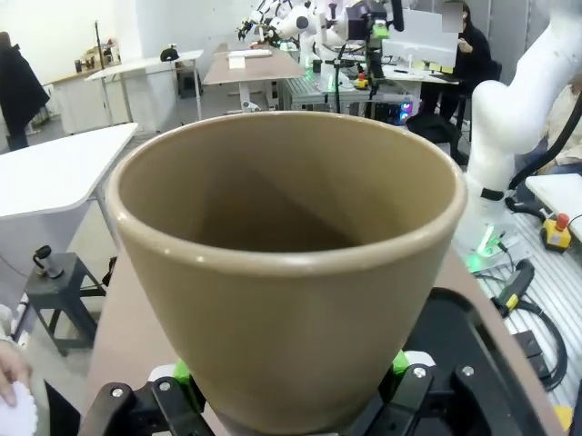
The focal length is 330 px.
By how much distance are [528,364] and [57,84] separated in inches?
173.88

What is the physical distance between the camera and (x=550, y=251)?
0.705 metres

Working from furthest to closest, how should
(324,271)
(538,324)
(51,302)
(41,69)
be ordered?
(41,69) > (51,302) > (538,324) > (324,271)

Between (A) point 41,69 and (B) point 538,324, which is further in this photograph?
(A) point 41,69

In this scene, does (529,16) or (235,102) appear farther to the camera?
(235,102)

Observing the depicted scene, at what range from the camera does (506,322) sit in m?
0.552

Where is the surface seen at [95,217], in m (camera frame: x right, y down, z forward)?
(-1.429, -0.023, 2.162)

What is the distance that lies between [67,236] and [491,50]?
4350mm

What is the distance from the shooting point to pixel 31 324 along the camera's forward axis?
137.2cm

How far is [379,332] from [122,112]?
390.3cm

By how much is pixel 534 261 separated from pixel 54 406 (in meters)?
1.114

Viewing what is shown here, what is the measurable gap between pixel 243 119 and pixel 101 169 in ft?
3.057

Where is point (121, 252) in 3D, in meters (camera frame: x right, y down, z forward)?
(-0.304, 0.059, 0.545)

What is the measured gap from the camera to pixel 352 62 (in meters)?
2.274

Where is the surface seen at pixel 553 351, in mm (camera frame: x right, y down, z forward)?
(536, 267, 474)

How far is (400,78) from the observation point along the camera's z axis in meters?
1.860

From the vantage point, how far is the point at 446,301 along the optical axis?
438mm

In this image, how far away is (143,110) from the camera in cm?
327.8

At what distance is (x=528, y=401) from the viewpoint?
285 millimetres

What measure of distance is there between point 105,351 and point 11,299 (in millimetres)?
1821

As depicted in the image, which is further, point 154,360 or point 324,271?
point 154,360

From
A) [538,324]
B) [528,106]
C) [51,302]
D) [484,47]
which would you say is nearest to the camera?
[528,106]

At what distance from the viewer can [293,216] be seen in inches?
4.87
